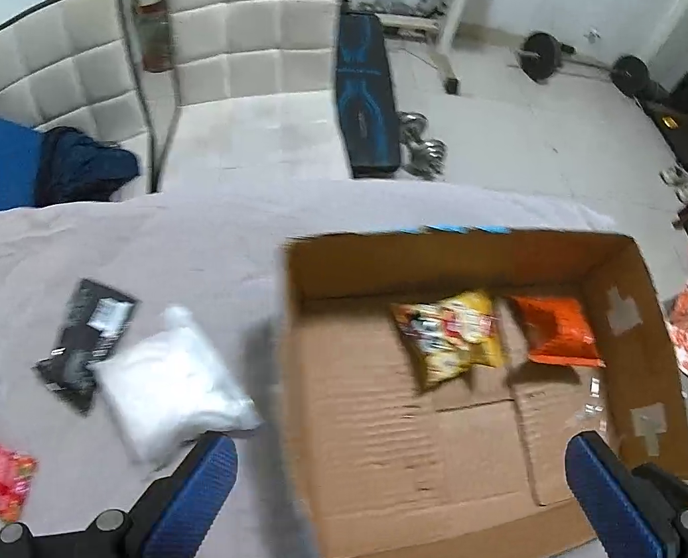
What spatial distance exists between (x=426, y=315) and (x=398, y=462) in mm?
135

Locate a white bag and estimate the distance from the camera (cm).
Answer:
[174,389], 30.6 cm

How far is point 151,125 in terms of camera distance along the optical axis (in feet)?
2.997

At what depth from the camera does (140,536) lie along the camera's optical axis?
0.064 metres

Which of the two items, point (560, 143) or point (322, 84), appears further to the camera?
point (560, 143)

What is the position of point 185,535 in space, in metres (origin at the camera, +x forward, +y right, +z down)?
(0.077, -0.040, 0.059)

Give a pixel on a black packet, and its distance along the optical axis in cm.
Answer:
(87, 342), 34.6 cm

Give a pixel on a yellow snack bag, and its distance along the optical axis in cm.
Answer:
[452, 346], 34.8 cm

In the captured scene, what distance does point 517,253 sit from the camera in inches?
13.68

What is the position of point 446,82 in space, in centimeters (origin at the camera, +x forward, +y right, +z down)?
(172.6, 45.1, -94.2)

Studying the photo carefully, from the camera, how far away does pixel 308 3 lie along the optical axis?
0.777 meters

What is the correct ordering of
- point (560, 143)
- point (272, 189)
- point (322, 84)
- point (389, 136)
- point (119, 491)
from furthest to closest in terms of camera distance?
point (560, 143) → point (389, 136) → point (322, 84) → point (272, 189) → point (119, 491)

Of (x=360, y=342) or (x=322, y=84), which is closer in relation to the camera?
(x=360, y=342)

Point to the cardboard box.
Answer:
(655,342)

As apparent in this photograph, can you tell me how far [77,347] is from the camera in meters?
0.341

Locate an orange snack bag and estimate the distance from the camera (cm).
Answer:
(558,333), 34.0 cm

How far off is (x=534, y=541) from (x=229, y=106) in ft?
3.453

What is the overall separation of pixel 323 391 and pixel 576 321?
25.2cm

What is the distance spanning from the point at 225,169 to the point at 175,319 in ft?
1.907

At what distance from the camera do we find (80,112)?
772 mm

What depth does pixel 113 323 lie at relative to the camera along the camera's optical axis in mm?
363

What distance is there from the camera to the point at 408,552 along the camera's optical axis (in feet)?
0.922
